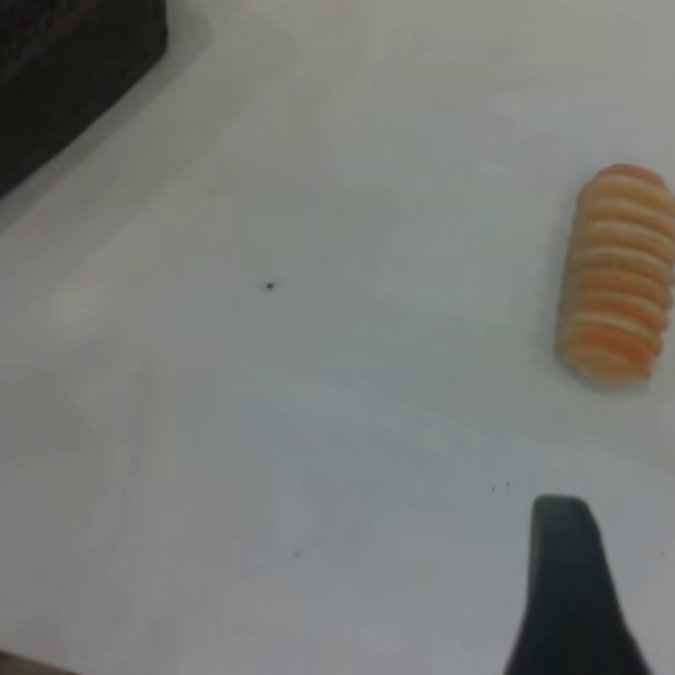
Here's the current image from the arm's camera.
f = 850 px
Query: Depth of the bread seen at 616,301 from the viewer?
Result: 0.479 m
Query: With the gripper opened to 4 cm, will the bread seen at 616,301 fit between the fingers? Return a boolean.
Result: false
